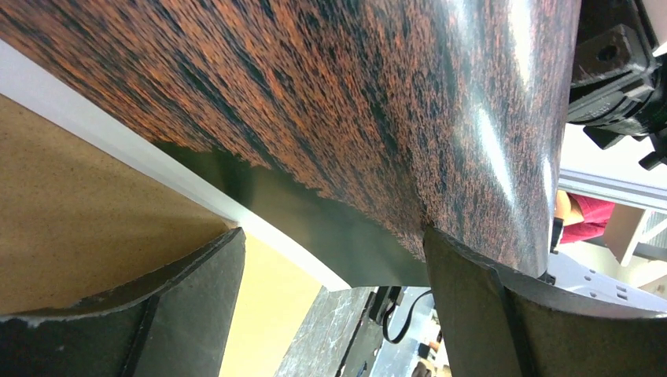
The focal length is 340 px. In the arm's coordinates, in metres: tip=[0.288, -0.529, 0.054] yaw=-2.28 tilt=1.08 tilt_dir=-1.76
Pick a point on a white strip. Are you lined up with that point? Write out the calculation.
White strip: at (28, 84)
Where the gripper would land if lowered straight down: (334, 231)
Gap right in the image ≈ -0.078 m
Gap up in the image ≈ 0.068 m
Image right, in the arm's axes = (cos(yaw), sin(yaw)) = (cos(-2.28), sin(-2.28)) = (-0.651, -0.759)
Image up, in the arm's axes = (-sin(yaw), cos(yaw)) = (0.759, -0.651)
Move = gap right * image right + gap up * image up = -0.078 * (-0.651, -0.759) + 0.068 * (0.759, -0.651) = (0.102, 0.015) m
Goal = tip + move = (0.288, -0.529) + (0.102, 0.015) = (0.390, -0.514) m
Length of the move = sqrt(0.102^2 + 0.015^2) = 0.103 m
Lined up (within 0.02 m)? 0.103 >= 0.02, so no
